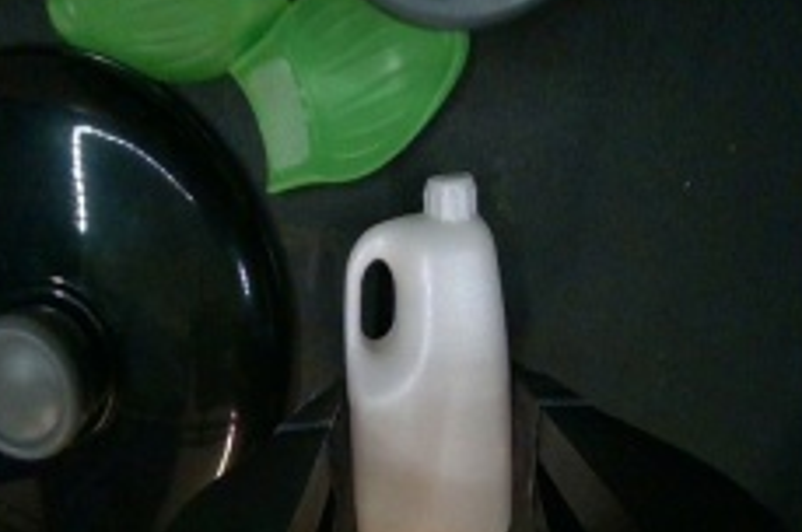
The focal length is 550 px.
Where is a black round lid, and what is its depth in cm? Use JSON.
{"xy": [92, 274], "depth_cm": 13.5}
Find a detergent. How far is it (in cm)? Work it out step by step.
Pixel: (432, 379)
Opposite edges: (349, 370), (510, 360)
Apparent size = √((510 - 349)² + (370 - 360)²) = 161 px
Actual size ≈ 3.9 cm
Depth = focal length × actual size / apparent size = 550 × 3.9 / 161 = 13.3 cm
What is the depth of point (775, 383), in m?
0.16
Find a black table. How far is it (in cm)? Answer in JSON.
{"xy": [705, 204], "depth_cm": 15.0}
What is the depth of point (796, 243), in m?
0.15
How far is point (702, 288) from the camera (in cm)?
15.6
